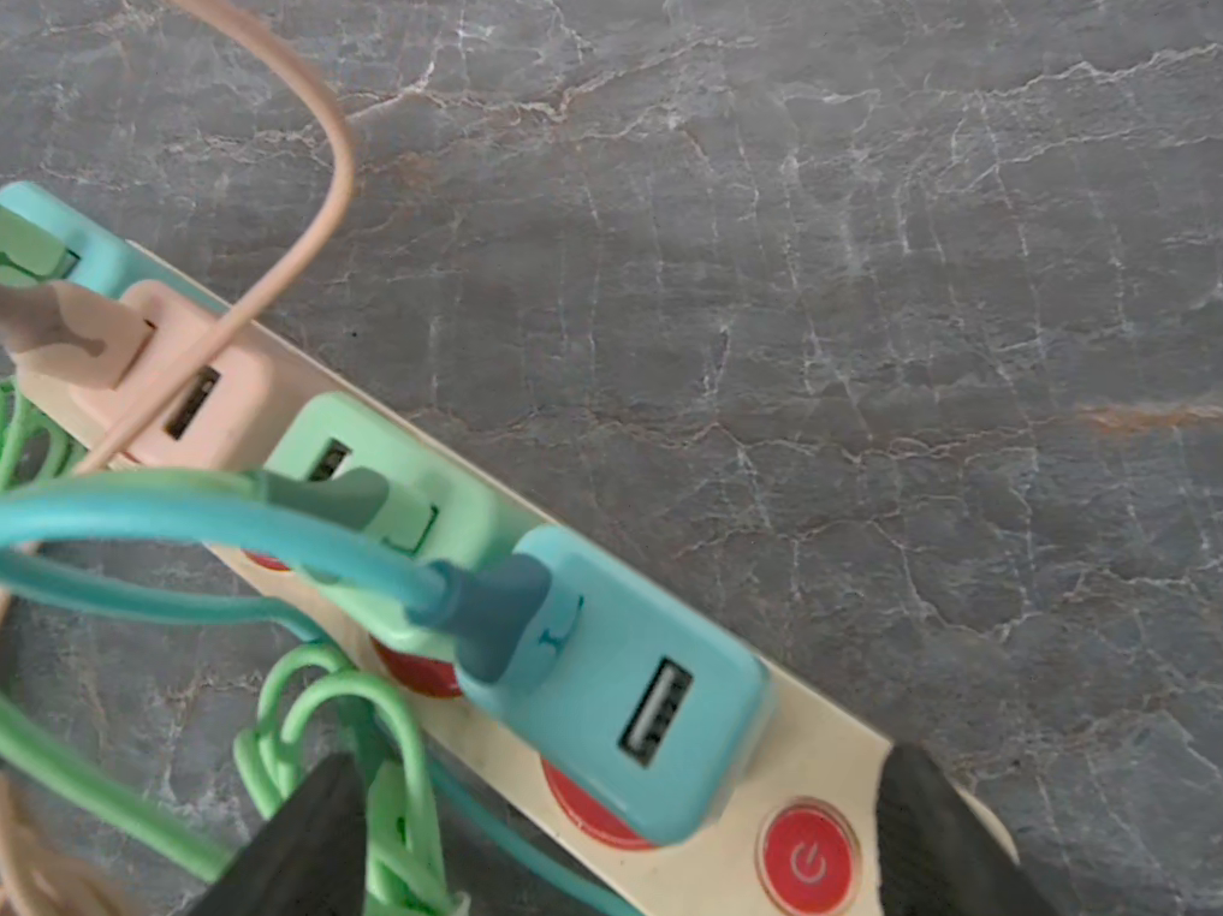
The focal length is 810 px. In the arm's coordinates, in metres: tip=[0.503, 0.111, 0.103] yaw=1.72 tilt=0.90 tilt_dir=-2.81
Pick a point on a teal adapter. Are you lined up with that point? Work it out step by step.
Teal adapter: pixel (634, 679)
Going straight down, the gripper lands at: (623, 802)
Offset right in the image ≈ 0.001 m
Offset up in the image ≈ 0.014 m
Image right, in the arm's axes = (cos(yaw), sin(yaw)) = (cos(1.72), sin(1.72)) = (-0.149, 0.989)
Image up, in the arm's axes = (-sin(yaw), cos(yaw)) = (-0.989, -0.149)
Move = offset right × image right + offset up × image up = 0.001 × (-0.149, 0.989) + 0.014 × (-0.989, -0.149) = (-0.014, -0.001) m
Target = tip + move = (0.503, 0.111) + (-0.014, -0.001) = (0.489, 0.110) m
Distance to move = √((-0.014)² + (-0.001)²) = 0.014 m
Lined up (within 0.02 m)? 0.014 < 0.02, so yes
